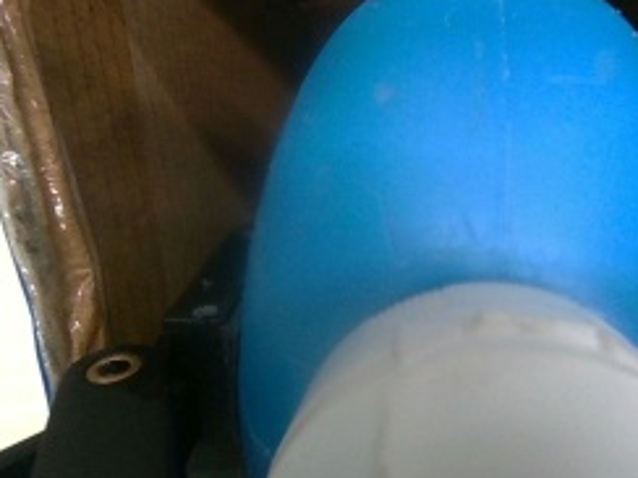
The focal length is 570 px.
Operator: Estimate how far from the lens the spot at pixel (x=184, y=322) is. Measure in cm.
Robot: 9.1 cm
Operator: Between the spot at pixel (x=11, y=278) and the spot at pixel (x=445, y=241), which is further from where the shot was taken?
Robot: the spot at pixel (x=11, y=278)
Operator: How do the spot at pixel (x=113, y=476) and the spot at pixel (x=176, y=325) compare, which is closer to the camera?
Robot: the spot at pixel (x=113, y=476)
Operator: What is the distance between the camera and the spot at pixel (x=482, y=181), in cm?
Robot: 7.9 cm
Operator: distance camera the spot at pixel (x=3, y=270)
Measure in cm.
Robot: 28.6 cm
Operator: Estimate the real-world distance between the spot at pixel (x=445, y=241) and the spot at pixel (x=113, y=476). Measure in cm.
Robot: 4.9 cm
Operator: How far is the spot at pixel (x=3, y=270) from the spot at pixel (x=184, y=322), in cm?
Robot: 23.3 cm
